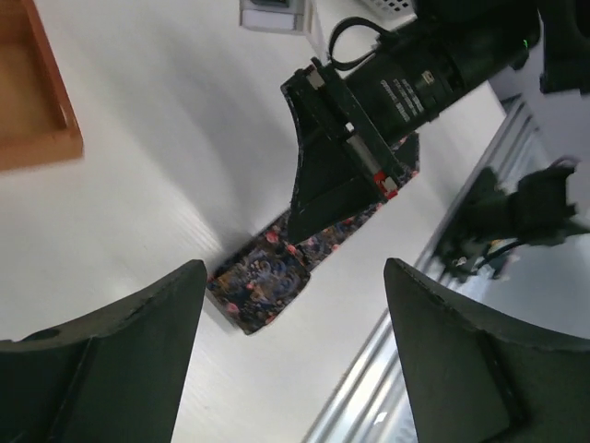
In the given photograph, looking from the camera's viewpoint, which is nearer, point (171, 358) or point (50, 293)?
point (171, 358)

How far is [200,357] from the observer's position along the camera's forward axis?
0.990ft

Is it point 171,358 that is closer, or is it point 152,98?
point 171,358

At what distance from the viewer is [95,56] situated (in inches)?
11.42

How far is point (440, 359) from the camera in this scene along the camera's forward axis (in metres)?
0.093

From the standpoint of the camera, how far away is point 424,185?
49.2 cm

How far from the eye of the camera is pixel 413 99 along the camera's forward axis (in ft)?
0.721

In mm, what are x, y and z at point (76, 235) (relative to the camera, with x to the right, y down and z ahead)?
(-160, 13, 266)

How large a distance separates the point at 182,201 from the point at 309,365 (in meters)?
0.201

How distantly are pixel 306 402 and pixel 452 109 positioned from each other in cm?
46.5

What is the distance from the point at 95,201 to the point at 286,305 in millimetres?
175

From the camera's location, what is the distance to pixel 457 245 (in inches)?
19.33

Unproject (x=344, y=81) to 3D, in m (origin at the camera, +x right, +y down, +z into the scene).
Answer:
(0.029, -0.078, 0.208)

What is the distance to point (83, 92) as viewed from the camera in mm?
282

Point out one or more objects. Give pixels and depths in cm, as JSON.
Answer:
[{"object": "coil", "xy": [264, 281], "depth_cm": 31.1}]

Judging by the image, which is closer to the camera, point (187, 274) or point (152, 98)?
point (187, 274)

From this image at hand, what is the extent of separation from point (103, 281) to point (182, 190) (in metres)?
0.095

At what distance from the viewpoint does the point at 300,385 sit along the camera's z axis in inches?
13.76
